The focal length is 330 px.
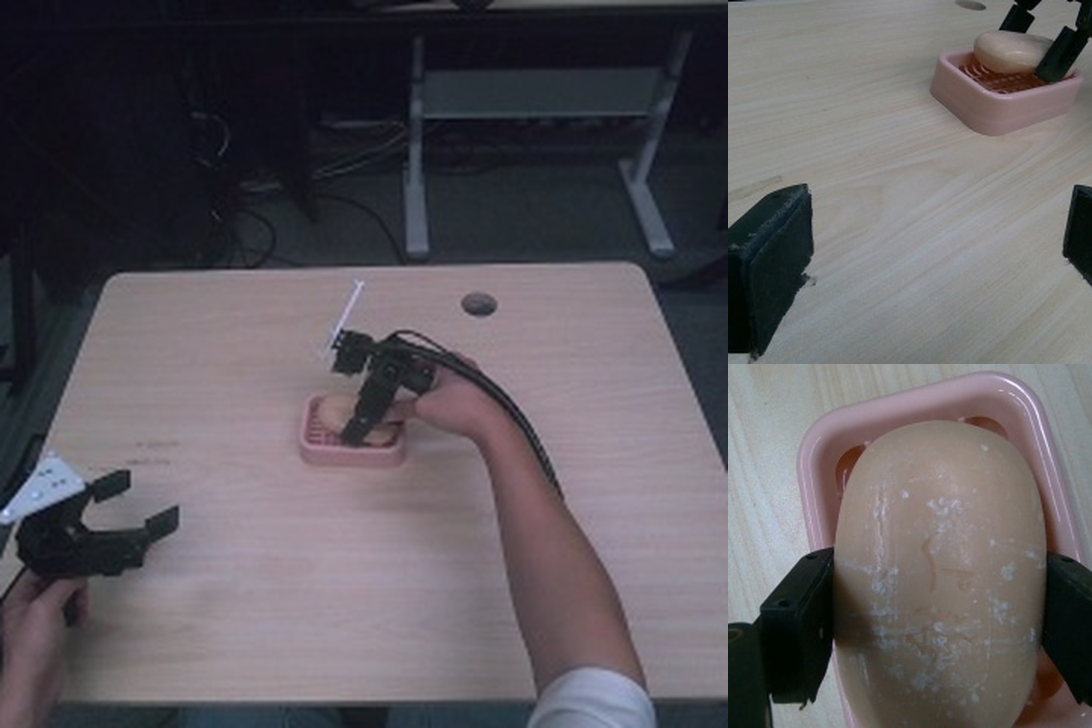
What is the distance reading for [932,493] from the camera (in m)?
0.073

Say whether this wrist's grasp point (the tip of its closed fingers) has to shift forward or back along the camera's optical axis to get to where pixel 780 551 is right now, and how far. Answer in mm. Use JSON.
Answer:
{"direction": "forward", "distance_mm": 31}

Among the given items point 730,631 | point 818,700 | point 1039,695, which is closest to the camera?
point 730,631

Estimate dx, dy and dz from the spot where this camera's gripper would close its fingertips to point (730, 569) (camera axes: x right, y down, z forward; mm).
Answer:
(-86, 2, 32)

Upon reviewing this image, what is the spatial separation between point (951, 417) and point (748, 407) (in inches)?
3.86

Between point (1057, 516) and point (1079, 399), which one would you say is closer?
point (1057, 516)

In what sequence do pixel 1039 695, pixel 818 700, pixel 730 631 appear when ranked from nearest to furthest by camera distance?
pixel 730 631 < pixel 1039 695 < pixel 818 700

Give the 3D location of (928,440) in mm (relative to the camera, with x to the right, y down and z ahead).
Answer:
(4, -25, 78)

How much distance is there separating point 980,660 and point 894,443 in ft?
0.175

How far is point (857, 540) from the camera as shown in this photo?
75 millimetres

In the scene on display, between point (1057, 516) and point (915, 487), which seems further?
point (1057, 516)

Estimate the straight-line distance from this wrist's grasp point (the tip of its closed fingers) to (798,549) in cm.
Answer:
6.3

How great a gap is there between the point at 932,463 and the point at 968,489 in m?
0.010

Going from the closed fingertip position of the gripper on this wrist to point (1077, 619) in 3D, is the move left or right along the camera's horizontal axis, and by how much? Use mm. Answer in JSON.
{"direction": "right", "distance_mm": 31}

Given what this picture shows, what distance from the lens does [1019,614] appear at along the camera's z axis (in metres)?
0.073

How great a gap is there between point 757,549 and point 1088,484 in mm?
143

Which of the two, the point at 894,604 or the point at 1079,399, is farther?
the point at 1079,399

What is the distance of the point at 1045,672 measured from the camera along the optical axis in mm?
96

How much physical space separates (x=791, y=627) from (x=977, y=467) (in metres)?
0.052

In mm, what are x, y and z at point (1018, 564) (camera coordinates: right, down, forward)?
(24, 4, 73)

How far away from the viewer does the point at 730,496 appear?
14.7 cm

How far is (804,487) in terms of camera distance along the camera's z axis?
0.357 ft

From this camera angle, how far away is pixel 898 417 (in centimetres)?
11.0

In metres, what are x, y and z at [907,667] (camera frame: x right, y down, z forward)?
(0.000, 0.026, 0.070)

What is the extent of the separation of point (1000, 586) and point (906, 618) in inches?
0.83

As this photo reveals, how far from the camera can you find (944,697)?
6.9cm

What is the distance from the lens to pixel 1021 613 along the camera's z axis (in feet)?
0.240
